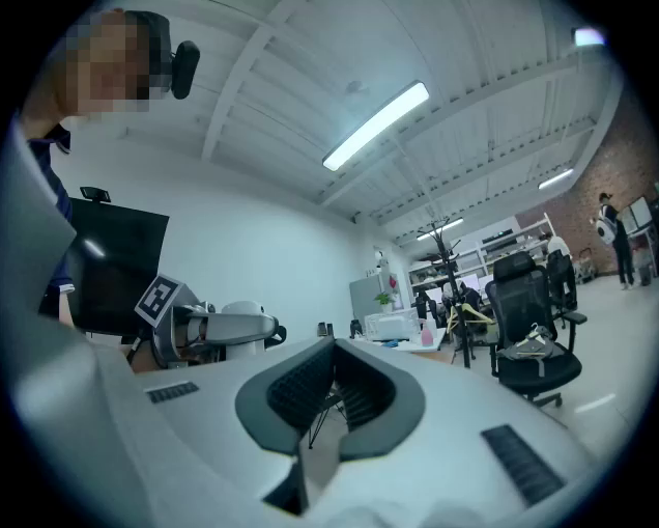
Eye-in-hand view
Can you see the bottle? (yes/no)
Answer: Yes
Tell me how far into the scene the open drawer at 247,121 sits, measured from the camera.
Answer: I can't spot any open drawer.
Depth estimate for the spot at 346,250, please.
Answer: The estimated depth of the spot at 346,250 from the camera is 2.44 m.
